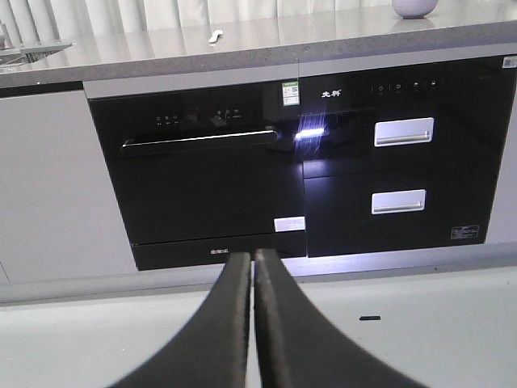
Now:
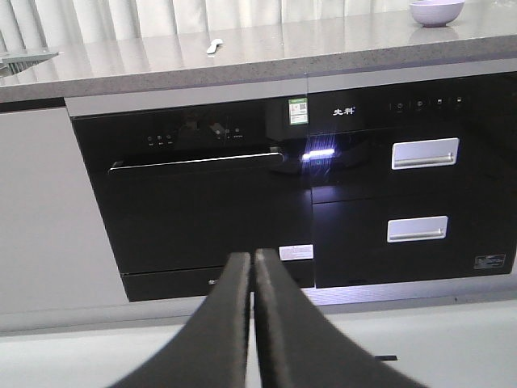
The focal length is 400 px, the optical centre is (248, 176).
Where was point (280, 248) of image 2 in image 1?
[275, 220]
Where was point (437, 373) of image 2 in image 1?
[416, 329]
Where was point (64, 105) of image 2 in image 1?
[82, 88]
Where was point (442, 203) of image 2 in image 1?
[420, 177]
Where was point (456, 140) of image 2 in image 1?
[431, 119]
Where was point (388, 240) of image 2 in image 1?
[373, 212]
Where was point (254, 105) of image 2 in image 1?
[251, 88]
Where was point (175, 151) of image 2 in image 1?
[181, 130]
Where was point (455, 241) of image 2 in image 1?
[433, 213]
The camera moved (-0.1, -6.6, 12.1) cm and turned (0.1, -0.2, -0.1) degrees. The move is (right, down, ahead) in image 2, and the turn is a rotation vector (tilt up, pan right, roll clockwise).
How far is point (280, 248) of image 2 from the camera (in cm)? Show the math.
In image 1: (275, 220)
Lens distortion: small
Without the rotation = (275, 220) rotated by (-0.1, 0.2, 0.1) degrees = (276, 221)
Disparity in y = 221 - 248 = -27 px
Pixels from centre = 221 - 176 = 45 px
Depth = (focal length × move down - pixels from centre × move ahead) / disparity = (400 × (-6.6) - 45 × 12.1) / (-27) = (-2640 - 544.5) / (-27) = -3184.5 / (-27) = 117.9 cm
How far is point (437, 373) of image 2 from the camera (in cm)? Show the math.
In image 1: (416, 329)
Lens distortion: small
Without the rotation = (416, 329) rotated by (-0.1, 0.2, 0.1) degrees = (417, 330)
Disparity in y = 330 - 373 = -43 px
Pixels from centre = 330 - 176 = 154 px
Depth = (focal length × move down - pixels from centre × move ahead) / disparity = (400 × (-6.6) - 154 × 12.1) / (-43) = (-2640 - 1863.4) / (-43) = -4503.4 / (-43) = 104.7 cm
